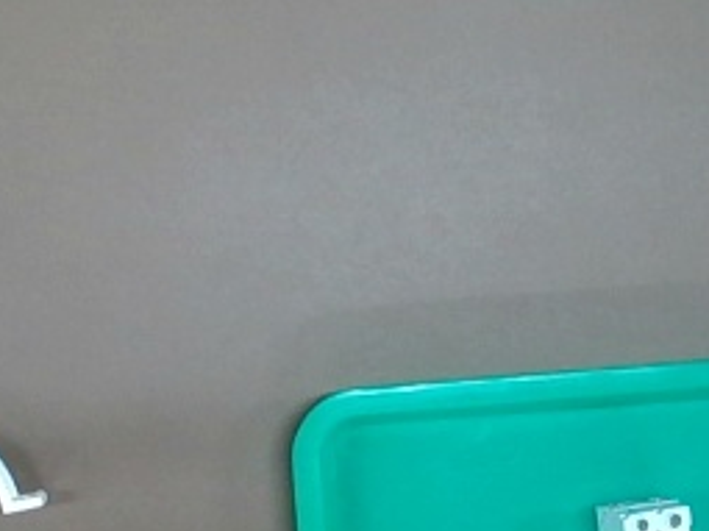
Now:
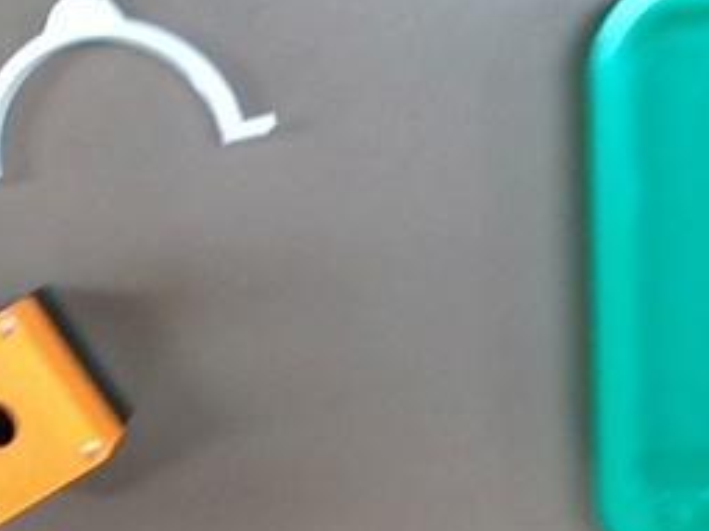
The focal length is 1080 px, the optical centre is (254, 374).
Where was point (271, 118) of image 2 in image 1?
[42, 494]
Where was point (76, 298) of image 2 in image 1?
out of view
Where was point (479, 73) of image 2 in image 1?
[211, 459]
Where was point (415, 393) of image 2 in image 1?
out of view
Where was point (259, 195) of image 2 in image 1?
out of view
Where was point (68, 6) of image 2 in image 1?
out of view
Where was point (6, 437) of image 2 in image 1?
out of view
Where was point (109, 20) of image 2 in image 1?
out of view
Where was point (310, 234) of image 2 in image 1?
out of view
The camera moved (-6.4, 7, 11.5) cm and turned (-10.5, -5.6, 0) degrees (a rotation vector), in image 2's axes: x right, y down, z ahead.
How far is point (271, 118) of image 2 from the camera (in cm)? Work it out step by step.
Same point in image 1: (42, 494)
Lens distortion: small
Without the rotation = (42, 494) rotated by (10.5, 5.6, 0) degrees = (151, 295)
Disparity in y = 295 - 118 = 177 px
Pixels from centre = 295 - 374 = -79 px
Depth = (focal length · move down - pixels from centre · move ahead) / disparity = (1080 · 7 - (-79) · 11.5) / 177 = (7560 - (-908.5)) / 177 = 8468.5 / 177 = 47.8 cm
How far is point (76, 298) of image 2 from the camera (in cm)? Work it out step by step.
Same point in image 1: out of view, so can't triangulate
Estimated depth ≈ 51.1 cm
